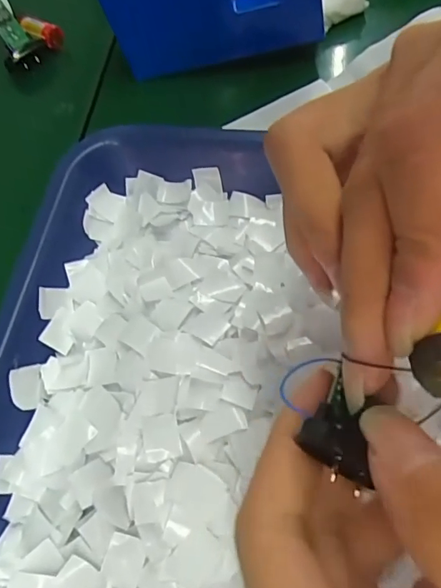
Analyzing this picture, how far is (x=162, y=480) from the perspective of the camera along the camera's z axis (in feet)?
0.650

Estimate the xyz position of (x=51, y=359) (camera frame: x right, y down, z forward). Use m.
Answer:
(-0.080, 0.031, 0.228)

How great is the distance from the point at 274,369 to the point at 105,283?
0.096 meters

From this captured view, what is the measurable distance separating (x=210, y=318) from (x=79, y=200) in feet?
0.326

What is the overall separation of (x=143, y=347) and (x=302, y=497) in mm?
120

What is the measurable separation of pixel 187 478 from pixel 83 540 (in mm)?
45

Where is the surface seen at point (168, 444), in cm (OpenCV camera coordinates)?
(-2.1, 6.2, 20.3)

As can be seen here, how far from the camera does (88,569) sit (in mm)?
188

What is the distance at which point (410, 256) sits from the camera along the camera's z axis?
10.7 cm

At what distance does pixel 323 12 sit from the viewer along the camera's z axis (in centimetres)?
31.8

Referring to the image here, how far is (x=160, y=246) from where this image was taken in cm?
25.8

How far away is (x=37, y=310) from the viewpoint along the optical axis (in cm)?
22.7

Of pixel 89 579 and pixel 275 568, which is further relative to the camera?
pixel 89 579

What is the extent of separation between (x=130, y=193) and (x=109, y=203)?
16 mm

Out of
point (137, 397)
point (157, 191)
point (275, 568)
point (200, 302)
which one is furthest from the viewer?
point (157, 191)

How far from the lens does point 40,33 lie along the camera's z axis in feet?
1.116

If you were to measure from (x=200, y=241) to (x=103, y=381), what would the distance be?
8.7cm

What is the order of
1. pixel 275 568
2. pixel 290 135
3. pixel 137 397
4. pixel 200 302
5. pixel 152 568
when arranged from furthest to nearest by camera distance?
pixel 200 302, pixel 137 397, pixel 152 568, pixel 290 135, pixel 275 568

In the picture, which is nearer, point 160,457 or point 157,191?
point 160,457

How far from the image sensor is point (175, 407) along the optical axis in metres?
0.211

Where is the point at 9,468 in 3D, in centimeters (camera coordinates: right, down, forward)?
(-8.9, 7.3, 20.6)

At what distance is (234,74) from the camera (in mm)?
327

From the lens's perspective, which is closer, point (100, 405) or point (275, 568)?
point (275, 568)
